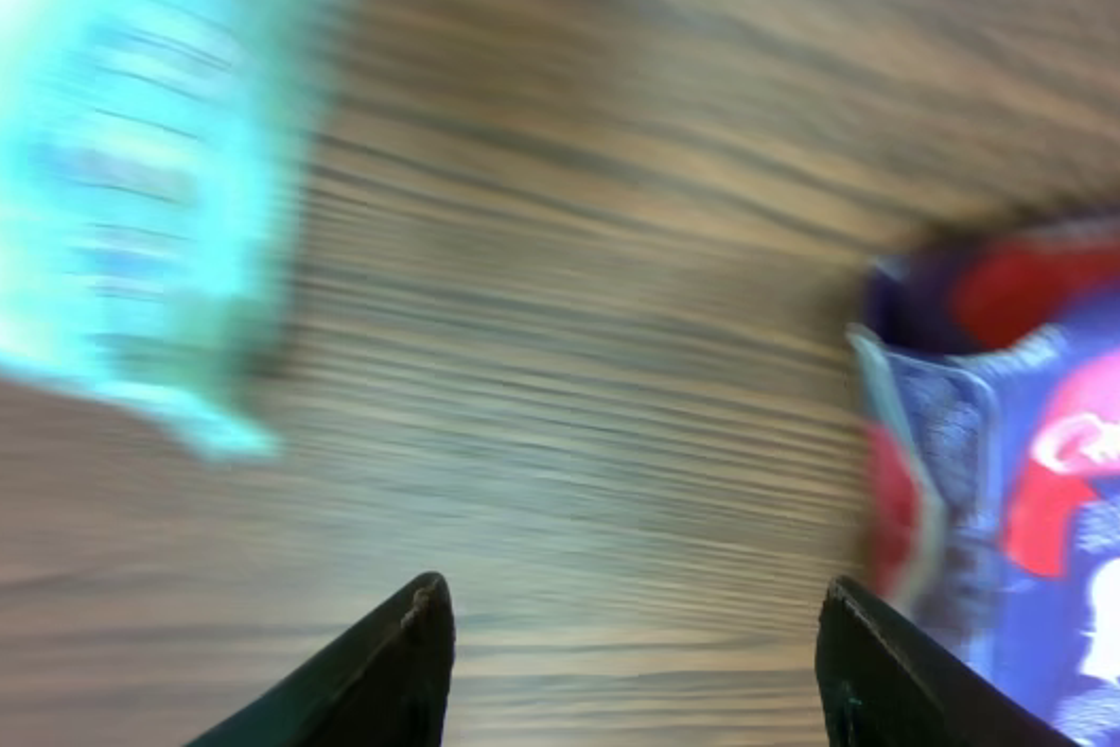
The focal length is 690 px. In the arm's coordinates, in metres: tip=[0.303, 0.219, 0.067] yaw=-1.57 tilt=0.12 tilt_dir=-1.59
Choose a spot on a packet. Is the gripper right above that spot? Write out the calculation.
Packet: at (141, 85)
Spot straight below the gripper: (594, 378)
Gap right in the picture ≈ -0.081 m
Gap up in the picture ≈ 0.065 m
Picture right, in the arm's axes = (cos(yaw), sin(yaw)) = (cos(-1.57), sin(-1.57)) = (0.001, -1.000)
Picture up, in the arm's axes = (-sin(yaw), cos(yaw)) = (1.000, 0.001)
Move = gap right * picture right + gap up * picture up = -0.081 * (0.001, -1.000) + 0.065 * (1.000, 0.001) = (0.065, 0.081) m
New position = tip + move = (0.303, 0.219) + (0.065, 0.081) = (0.368, 0.300) m
Length of the move = sqrt(0.065^2 + 0.081^2) = 0.104 m
Lined up (within 0.02 m)? 0.104 >= 0.02, so no
